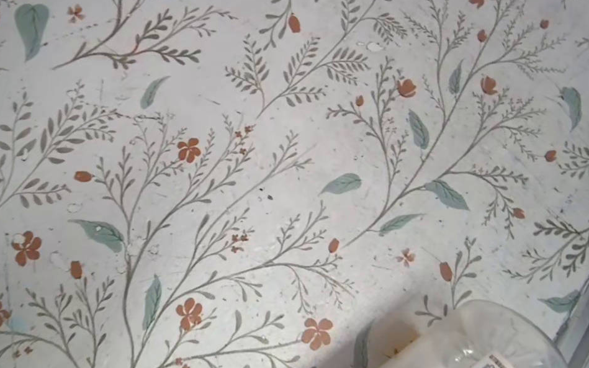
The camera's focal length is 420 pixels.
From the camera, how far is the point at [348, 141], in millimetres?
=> Maybe 268 millimetres.
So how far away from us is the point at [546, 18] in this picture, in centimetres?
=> About 33.0 centimetres from the camera.
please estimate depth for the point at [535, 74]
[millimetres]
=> The depth is 318 millimetres.
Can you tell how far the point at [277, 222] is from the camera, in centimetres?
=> 24.4 centimetres or so.
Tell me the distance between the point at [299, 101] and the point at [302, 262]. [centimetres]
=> About 9.1 centimetres, straight-line.
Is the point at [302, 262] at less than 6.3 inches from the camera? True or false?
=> False.
